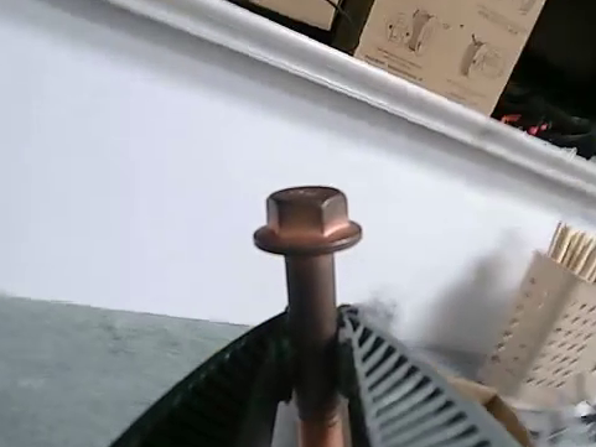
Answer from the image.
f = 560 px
far object the bolt near (310,342) vs the spot at pixel (78,11)	The spot at pixel (78,11).
far object the spot at pixel (171,365) vs the spot at pixel (466,321)	The spot at pixel (466,321).
far object the spot at pixel (431,446) vs the spot at pixel (9,105)	The spot at pixel (9,105).
far object the spot at pixel (185,62) vs the spot at pixel (322,203)	The spot at pixel (185,62).
the spot at pixel (185,62) / the bolt near (310,342) distance	37.6 cm.
Euclidean the spot at pixel (78,11)–the spot at pixel (9,105)	8.1 cm.
